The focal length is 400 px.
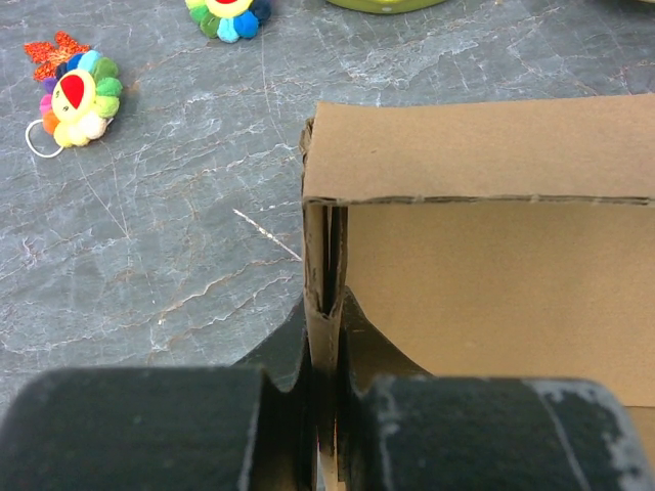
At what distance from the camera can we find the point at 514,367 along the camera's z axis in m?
0.196

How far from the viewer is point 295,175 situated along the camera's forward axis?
0.274 m

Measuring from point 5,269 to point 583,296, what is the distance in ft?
1.153

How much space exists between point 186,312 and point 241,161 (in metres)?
0.109

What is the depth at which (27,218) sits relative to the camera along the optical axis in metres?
0.283

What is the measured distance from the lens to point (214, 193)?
0.904 feet

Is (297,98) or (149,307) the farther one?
(297,98)

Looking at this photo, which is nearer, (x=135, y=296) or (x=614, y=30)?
(x=135, y=296)

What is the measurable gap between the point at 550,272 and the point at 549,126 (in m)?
0.101

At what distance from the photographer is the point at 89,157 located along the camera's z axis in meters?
0.292

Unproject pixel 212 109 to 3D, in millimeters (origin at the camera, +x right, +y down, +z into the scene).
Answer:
(-89, -101, 294)

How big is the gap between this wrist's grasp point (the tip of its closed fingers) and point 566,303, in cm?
11.1

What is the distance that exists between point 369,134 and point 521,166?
33mm

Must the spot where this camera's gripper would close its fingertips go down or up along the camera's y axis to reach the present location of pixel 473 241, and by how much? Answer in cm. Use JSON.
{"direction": "up", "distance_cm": 2.1}

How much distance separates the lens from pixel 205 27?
30.5 cm

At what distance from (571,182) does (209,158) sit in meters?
0.254

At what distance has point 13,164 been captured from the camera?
0.296 metres

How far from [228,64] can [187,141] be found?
0.069m

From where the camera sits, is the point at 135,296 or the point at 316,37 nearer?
the point at 135,296

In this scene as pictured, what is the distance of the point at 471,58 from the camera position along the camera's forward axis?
288 mm

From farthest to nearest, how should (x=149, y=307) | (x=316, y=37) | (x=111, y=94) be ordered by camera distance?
(x=316, y=37), (x=111, y=94), (x=149, y=307)

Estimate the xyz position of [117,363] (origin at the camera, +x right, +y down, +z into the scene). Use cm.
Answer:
(-13.6, 7.3, 25.0)

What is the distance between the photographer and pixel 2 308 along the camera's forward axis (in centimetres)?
26.6

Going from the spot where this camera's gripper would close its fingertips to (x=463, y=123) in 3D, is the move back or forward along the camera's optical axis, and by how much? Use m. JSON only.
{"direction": "back", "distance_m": 0.054}

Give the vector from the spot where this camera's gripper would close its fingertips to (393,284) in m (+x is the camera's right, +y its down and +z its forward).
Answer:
(0.027, -0.002, 0.022)

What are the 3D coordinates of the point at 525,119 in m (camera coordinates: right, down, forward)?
(0.046, -0.030, 0.095)

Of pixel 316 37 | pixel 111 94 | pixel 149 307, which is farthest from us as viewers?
pixel 316 37
